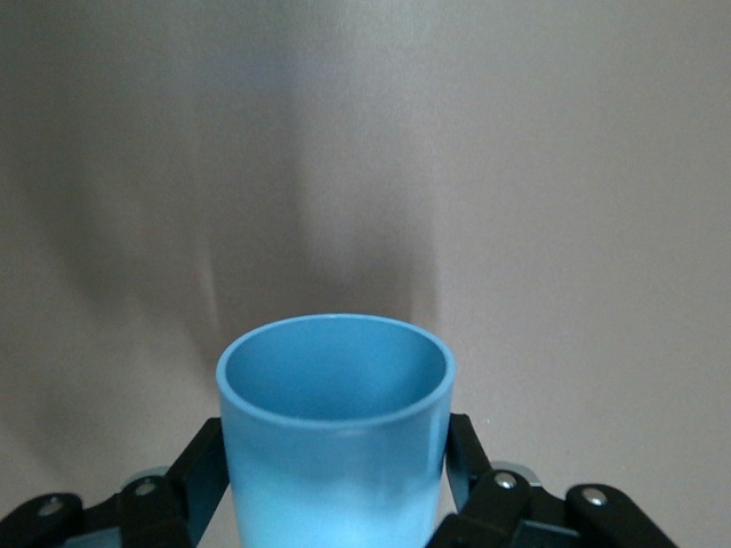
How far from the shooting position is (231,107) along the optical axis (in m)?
0.168

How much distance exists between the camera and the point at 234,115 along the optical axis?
0.552 feet

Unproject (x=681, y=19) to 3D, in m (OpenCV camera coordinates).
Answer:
(0.129, -0.106, 0.181)

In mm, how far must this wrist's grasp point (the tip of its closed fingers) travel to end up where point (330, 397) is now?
15

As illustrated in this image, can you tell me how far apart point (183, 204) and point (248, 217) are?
0.081ft

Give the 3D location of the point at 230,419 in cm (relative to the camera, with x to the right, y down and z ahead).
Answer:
(-3.7, 3.8, 11.8)

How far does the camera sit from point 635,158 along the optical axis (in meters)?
0.187

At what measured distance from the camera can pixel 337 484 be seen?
11.1 centimetres

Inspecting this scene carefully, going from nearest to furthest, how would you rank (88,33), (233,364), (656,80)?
1. (233,364)
2. (88,33)
3. (656,80)

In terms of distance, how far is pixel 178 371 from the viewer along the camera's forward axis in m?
0.175

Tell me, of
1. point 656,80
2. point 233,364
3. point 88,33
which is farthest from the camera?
point 656,80

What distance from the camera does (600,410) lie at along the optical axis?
0.653 feet

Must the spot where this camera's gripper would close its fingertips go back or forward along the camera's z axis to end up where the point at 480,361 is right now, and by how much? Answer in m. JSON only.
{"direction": "forward", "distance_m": 0.027}

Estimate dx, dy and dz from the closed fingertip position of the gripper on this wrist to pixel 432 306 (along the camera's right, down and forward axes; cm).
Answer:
(3.8, -4.7, 2.1)

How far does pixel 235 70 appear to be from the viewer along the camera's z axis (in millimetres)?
167

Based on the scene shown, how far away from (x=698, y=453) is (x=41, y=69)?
1.058 feet

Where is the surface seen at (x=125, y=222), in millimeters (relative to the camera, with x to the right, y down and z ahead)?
(-93, -20, 167)

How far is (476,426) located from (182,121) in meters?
0.174

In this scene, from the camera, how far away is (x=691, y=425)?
0.206m

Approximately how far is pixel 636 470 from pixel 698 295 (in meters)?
0.086

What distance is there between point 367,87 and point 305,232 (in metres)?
0.062

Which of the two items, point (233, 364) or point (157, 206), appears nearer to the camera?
point (233, 364)

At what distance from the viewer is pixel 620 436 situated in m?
0.202

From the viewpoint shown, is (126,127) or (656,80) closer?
(126,127)

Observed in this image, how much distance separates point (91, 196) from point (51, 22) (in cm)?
6.2

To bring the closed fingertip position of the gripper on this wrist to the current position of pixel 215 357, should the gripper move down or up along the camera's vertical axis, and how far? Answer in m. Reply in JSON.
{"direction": "up", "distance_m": 0.027}
